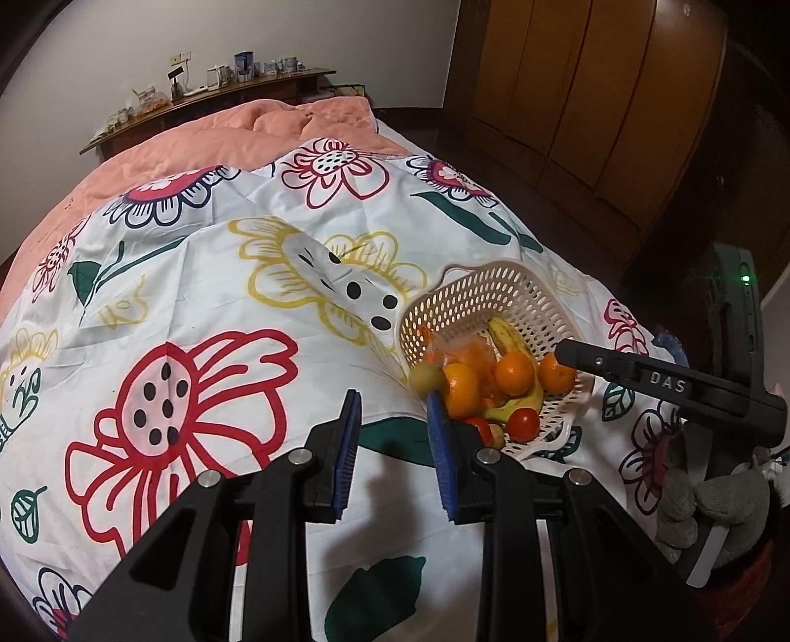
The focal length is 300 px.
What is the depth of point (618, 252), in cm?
130.1
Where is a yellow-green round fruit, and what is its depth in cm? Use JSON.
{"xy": [426, 378], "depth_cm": 22.1}
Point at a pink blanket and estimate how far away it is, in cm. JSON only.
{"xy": [251, 135], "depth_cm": 55.6}
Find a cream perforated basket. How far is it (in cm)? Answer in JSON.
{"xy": [500, 288], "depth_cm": 30.7}
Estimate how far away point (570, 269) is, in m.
0.448
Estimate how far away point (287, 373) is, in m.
0.172
